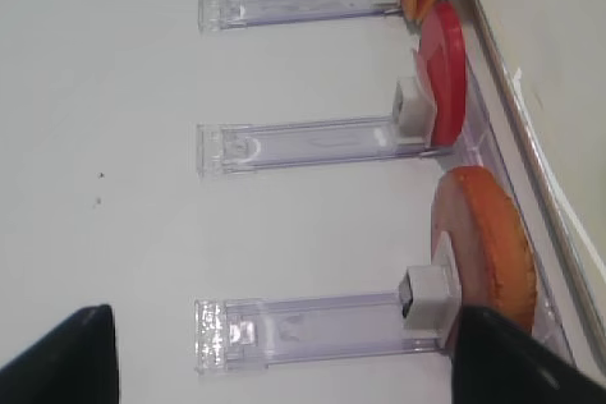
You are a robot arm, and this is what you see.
**Question:** Ignoring left-right and up-down, how far ahead of the fingers along the approach axis is the tray seen at (581,1)?
**Answer:** 381 millimeters

**Question:** Should the end effector go left or right so it's aligned with the tray seen at (581,1)?
**Answer:** right

